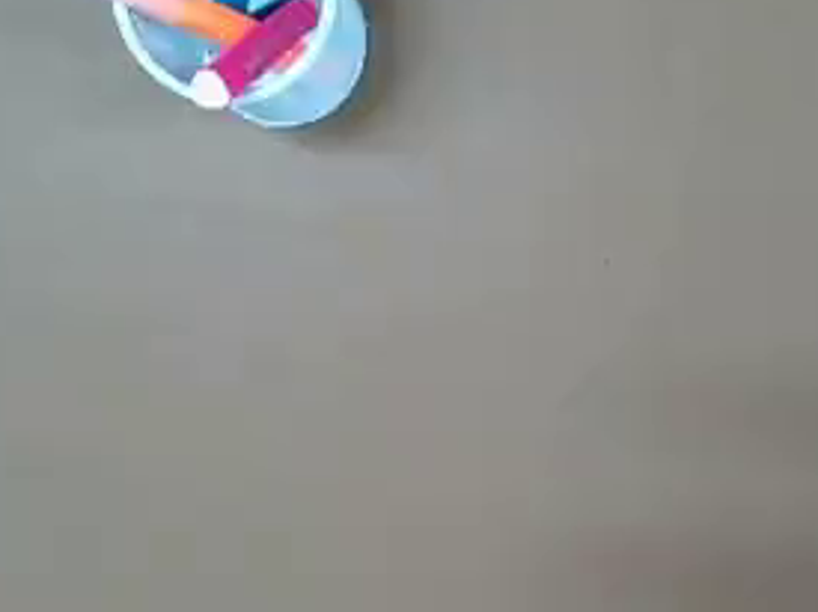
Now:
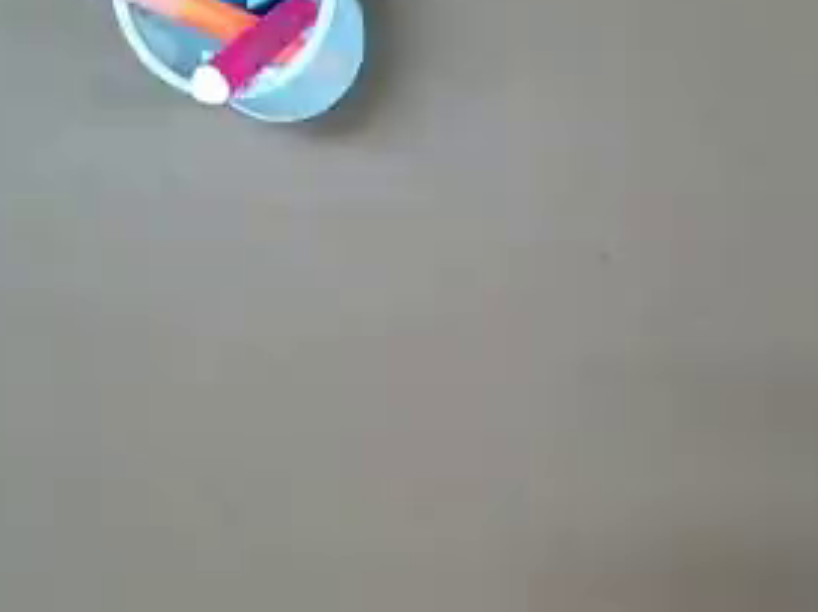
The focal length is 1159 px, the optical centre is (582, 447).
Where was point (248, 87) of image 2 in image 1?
[248, 92]
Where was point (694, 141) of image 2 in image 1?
[697, 146]
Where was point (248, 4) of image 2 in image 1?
[249, 8]
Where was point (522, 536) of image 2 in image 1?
[522, 543]
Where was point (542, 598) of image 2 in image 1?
[543, 606]
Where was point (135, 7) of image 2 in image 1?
[134, 11]
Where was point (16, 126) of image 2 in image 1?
[15, 129]
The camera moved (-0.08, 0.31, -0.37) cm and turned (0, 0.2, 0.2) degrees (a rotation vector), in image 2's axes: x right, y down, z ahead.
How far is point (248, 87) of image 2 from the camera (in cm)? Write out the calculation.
Match in image 1: (248, 92)
Lens distortion: small
Without the rotation = (248, 92) rotated by (0, -0.2, -0.2) degrees = (242, 93)
Parallax in x = 242 - 248 = -6 px, too small to triangulate
Depth by eye: about 47.2 cm
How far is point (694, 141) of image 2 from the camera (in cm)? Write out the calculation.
Match in image 1: (697, 146)
Lens distortion: small
Without the rotation = (697, 146) rotated by (0, -0.2, -0.2) degrees = (692, 146)
Parallax in y = 146 - 141 = 5 px, too small to triangulate
Depth by eye: about 57.1 cm
